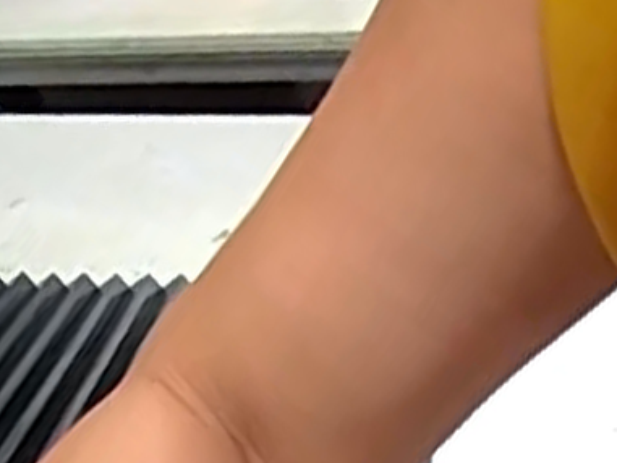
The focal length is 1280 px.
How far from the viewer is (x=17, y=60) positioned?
6.182 feet

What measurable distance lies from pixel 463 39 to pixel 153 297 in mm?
469

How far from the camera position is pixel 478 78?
28.4cm

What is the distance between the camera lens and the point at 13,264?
100.8cm

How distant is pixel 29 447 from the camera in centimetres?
58.3

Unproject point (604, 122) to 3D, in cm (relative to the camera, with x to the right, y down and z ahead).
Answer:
(6.0, -2.3, 27.8)

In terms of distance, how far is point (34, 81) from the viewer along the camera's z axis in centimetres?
187.7

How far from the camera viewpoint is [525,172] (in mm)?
290

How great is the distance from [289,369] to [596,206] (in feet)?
0.282

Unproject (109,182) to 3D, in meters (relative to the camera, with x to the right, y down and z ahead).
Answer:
(-0.177, -0.044, 1.137)

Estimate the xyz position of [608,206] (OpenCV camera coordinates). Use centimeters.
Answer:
(6.3, -0.6, 29.3)

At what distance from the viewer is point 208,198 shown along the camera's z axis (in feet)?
3.538

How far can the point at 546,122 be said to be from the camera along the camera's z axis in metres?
0.282

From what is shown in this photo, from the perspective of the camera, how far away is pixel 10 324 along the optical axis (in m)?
0.689
